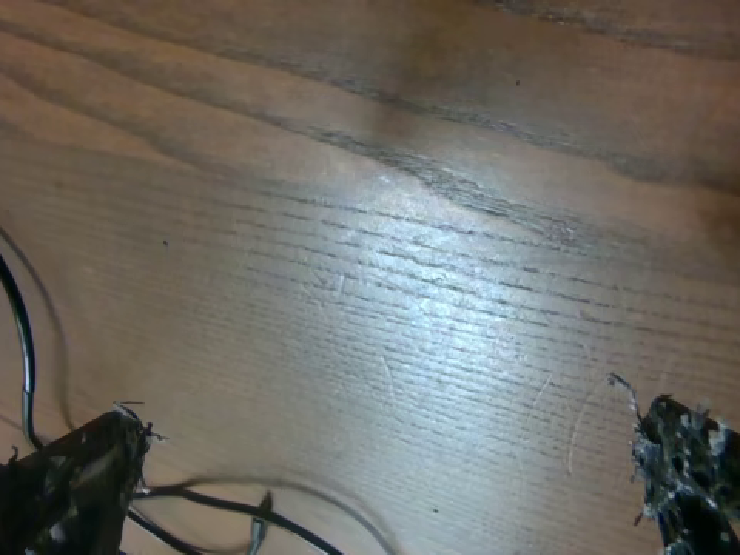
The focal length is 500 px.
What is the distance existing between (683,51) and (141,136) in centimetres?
14.3

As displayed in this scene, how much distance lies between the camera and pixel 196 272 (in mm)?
176

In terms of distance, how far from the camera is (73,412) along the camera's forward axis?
269mm

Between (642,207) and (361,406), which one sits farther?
(361,406)

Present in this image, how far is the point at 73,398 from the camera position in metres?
0.26

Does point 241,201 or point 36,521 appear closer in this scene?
point 36,521

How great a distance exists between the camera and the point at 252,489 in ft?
0.80

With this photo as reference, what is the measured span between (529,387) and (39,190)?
0.18 m

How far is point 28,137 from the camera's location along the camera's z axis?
0.560ft

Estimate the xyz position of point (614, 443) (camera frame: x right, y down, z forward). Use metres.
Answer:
(0.074, 0.050, 0.150)

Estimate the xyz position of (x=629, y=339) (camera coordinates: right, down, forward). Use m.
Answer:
(0.068, 0.016, 0.130)

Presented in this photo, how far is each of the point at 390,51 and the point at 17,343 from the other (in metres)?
0.24

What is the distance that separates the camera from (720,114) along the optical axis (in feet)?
0.32

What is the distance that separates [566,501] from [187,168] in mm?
167

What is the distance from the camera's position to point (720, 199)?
10.5 cm

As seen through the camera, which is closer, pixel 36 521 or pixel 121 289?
pixel 36 521

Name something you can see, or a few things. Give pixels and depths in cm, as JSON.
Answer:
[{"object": "small plug", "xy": [262, 524], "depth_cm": 25.9}]

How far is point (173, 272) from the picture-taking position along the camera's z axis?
0.591ft
